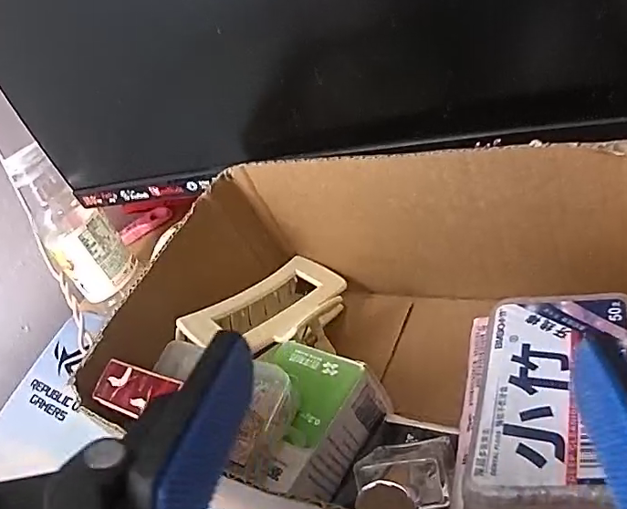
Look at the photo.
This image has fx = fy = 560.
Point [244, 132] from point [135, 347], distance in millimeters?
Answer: 122 millimeters
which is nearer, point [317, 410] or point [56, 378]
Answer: point [317, 410]
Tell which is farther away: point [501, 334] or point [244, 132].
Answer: point [244, 132]
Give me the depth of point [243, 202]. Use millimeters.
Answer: 313 millimeters
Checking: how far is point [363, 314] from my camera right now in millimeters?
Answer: 327 millimeters
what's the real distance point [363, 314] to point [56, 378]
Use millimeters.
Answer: 264 millimeters
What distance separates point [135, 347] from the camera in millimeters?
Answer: 256 millimeters
